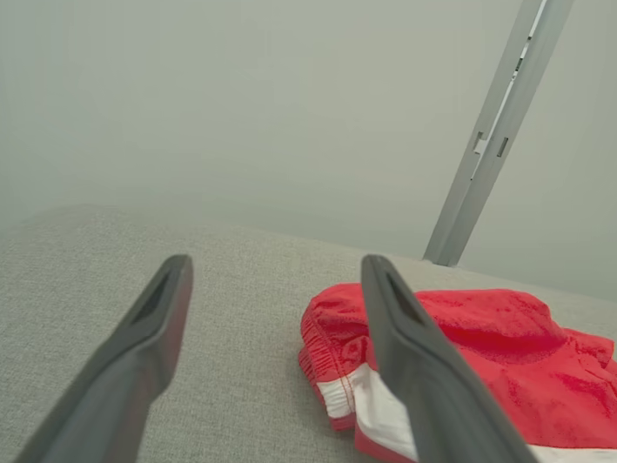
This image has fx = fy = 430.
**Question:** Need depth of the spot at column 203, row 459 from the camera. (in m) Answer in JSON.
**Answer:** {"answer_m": 0.234}

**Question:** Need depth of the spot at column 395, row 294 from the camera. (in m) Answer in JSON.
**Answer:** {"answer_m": 0.093}

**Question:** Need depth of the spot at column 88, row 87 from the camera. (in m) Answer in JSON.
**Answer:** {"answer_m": 0.723}

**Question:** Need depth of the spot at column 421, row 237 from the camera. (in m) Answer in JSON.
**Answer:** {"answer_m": 0.872}

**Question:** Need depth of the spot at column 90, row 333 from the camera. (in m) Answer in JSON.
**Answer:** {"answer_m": 0.295}

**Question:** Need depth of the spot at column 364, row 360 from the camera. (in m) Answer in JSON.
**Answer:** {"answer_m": 0.266}

